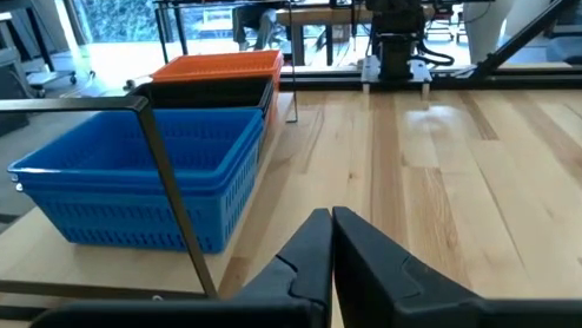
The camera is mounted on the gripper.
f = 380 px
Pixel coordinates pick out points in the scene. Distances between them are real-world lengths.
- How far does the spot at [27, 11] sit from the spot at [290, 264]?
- approx. 467.8 cm
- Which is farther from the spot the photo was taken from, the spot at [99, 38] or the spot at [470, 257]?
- the spot at [99, 38]
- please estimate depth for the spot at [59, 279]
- approx. 27.6 cm
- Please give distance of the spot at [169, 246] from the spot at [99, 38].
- approx. 463.7 cm
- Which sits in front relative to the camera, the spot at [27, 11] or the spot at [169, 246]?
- the spot at [169, 246]
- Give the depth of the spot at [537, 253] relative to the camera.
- approx. 31.9 cm
